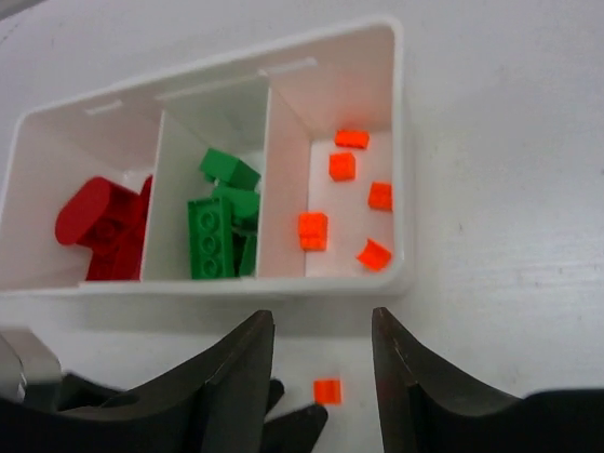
1. To separate the square green block located at (220,167) from the gripper, is it good advice to move the square green block located at (220,167) toward the camera image's right?
no
2. To push the orange brick located at (381,189) toward the green brick located at (209,213), should I put my hand on the right or left side of the orange brick located at (381,189), as seen from the camera?
right
3. If the orange brick located at (381,189) shifted slightly left in the frame, would the horizontal distance between the orange brick located at (381,189) and the square green block located at (220,167) shrink?
yes
4. Which half of a non-mirrored copy of this photo contains the green brick located at (209,213), left or right?
left
